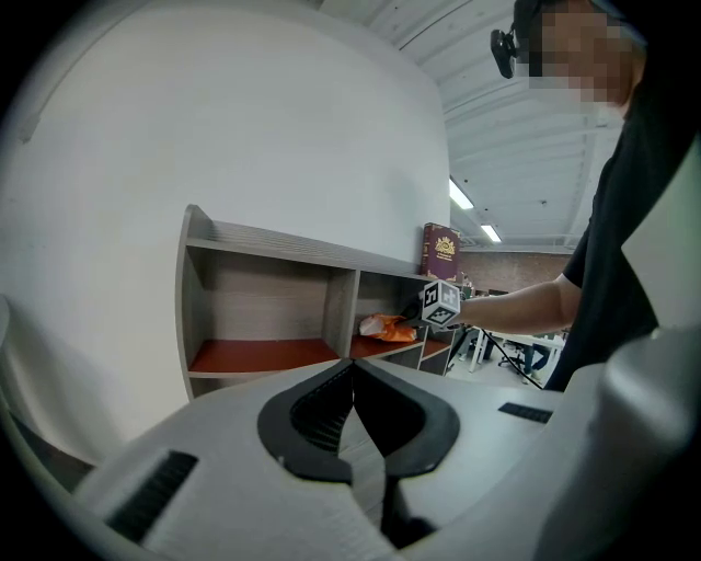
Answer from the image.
Q1. What depth would a depth sensor at the camera report for the pack at (x=386, y=327), in mm? Leave out the unit.
A1. 472

Q2. Taking depth into account, what's the distance between the point at (x=276, y=147) and the point at (x=450, y=322), in mm? Leave out the unit.
A2. 624

Q3. I want to know how far the point at (x=377, y=146) is from the camera. Give it in mm. Leave out the unit.
A3. 499

Q4. Tell me the depth offset from the point at (x=450, y=322) to the point at (x=494, y=270). Give it in mm. Leave out the unit.
A4. 3332

